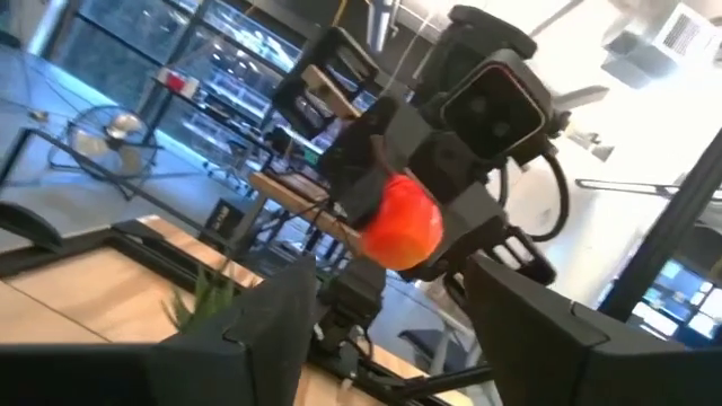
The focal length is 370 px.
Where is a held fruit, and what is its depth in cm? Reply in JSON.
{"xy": [397, 221], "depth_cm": 12.0}
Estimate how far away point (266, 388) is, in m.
0.065
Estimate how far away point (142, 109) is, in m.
4.072
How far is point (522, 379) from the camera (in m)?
0.075
